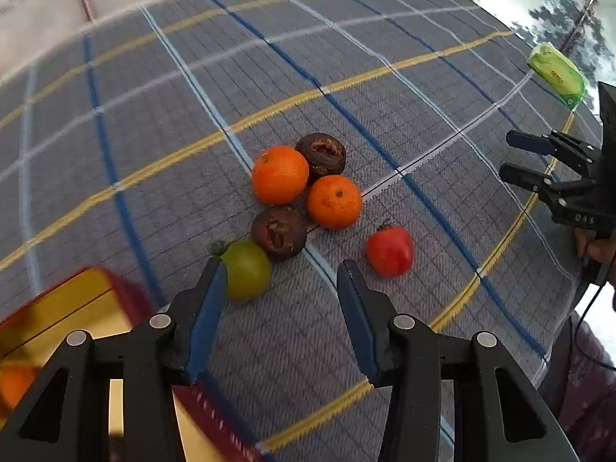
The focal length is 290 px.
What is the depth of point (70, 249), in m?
0.181
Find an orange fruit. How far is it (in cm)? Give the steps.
Position in the image: (280, 169)
Edge pixels: (280, 146), (280, 204)
Span in the image = 204 - 146 = 58 px
Physical span: about 3.9 cm
Distance = focal length * physical span / span in the image = 290 * 3.9 / 58 = 19.5 cm
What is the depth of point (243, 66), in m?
0.286
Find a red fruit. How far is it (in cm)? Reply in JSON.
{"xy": [391, 246], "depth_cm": 16.9}
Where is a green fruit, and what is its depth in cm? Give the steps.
Position in the image: (249, 267)
Edge pixels: (242, 240), (251, 298)
Span in the image = sqrt((251 - 242)^2 + (298 - 240)^2) = 59 px
Physical span: about 3.4 cm
Distance = focal length * physical span / span in the image = 290 * 3.4 / 59 = 16.7 cm
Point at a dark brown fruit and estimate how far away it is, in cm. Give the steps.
Position in the image: (278, 229)
Edge pixels: (263, 211), (299, 252)
Span in the image = sqrt((299 - 263)^2 + (252 - 211)^2) = 55 px
Physical span: about 3.5 cm
Distance = focal length * physical span / span in the image = 290 * 3.5 / 55 = 18.5 cm
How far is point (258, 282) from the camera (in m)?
0.157
